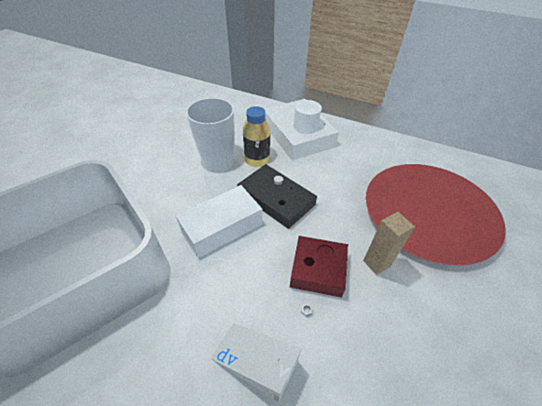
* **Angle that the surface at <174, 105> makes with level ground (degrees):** 0
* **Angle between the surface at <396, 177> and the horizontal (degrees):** 21
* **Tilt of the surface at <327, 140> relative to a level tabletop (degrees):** 89
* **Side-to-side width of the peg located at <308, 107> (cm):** 4.5
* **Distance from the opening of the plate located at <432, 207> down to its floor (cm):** 1.1
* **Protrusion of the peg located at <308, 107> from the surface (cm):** 3.9
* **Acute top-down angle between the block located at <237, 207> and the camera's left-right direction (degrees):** 35
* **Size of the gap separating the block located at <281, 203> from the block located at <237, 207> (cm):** 0.6
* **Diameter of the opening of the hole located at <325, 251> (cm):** 2.2
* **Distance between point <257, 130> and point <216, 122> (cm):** 6.8
